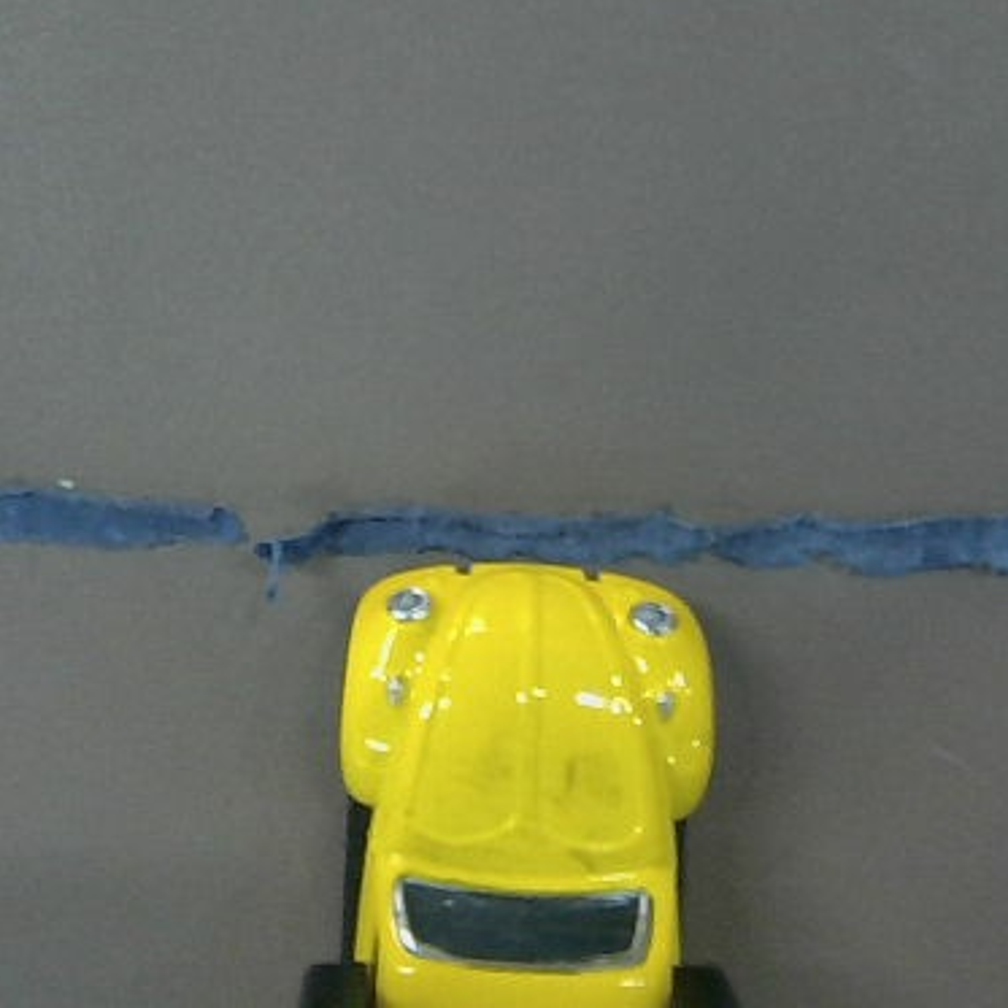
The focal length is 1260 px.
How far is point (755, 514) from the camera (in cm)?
17.8
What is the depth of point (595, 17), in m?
0.183
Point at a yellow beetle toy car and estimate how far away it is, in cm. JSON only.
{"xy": [528, 793], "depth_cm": 14.2}
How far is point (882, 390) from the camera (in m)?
0.178
